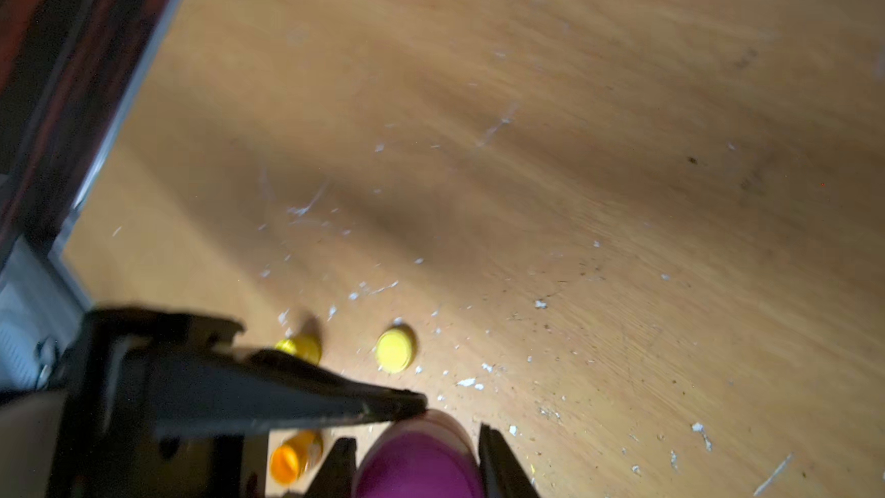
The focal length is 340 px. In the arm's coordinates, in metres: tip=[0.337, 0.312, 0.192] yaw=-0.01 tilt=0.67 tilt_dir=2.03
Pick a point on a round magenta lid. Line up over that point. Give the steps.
Round magenta lid: at (418, 493)
Where the gripper would land: (408, 451)
Gap right in the image ≈ 0.008 m
Gap up in the image ≈ -0.003 m
Image right, in the arm's axes = (cos(yaw), sin(yaw)) = (cos(-0.01), sin(-0.01)) = (1.000, -0.010)
Image up, in the arm's axes = (-sin(yaw), cos(yaw)) = (0.010, 1.000)
Move = gap right × image right + gap up × image up = 0.008 × (1.000, -0.010) + (-0.003) × (0.010, 1.000) = (0.008, -0.003) m
New position = tip + move = (0.337, 0.312) + (0.008, -0.003) = (0.345, 0.309) m
Length of the move = √(0.008² + (-0.003)²) = 0.009 m
Lined up already (within 0.02 m)? 0.009 < 0.02, so yes
